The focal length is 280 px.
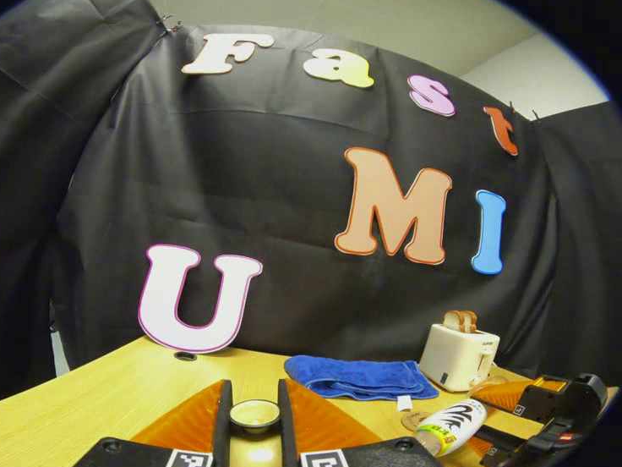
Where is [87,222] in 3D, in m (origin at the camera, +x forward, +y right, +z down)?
(0.457, -0.494, -0.046)

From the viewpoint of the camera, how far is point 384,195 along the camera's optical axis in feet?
2.265

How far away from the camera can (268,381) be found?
45.0 cm

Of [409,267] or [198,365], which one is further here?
[409,267]

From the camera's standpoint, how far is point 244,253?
645 mm

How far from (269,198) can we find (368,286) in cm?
35.5

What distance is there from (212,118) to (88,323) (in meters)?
0.713

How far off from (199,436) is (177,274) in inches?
23.42

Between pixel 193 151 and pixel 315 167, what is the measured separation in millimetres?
332

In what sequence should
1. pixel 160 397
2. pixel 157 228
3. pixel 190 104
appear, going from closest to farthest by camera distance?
1. pixel 160 397
2. pixel 157 228
3. pixel 190 104

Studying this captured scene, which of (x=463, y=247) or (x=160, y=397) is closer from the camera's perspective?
(x=160, y=397)

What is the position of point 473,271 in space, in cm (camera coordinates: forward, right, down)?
(69.0, 48.7, 10.6)

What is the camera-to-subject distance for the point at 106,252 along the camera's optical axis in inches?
19.36

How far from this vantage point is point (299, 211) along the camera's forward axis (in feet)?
2.226

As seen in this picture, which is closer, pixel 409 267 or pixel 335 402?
pixel 335 402

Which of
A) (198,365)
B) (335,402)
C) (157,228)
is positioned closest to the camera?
(335,402)

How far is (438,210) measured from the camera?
70.7cm

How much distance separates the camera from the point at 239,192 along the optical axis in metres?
0.663

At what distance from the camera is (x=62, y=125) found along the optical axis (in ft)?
1.177

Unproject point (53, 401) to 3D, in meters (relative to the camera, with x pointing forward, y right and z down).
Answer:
(0.151, -0.308, 0.234)

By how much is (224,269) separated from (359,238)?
1.135 ft

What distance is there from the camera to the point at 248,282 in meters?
0.632

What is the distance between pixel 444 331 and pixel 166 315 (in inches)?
26.66
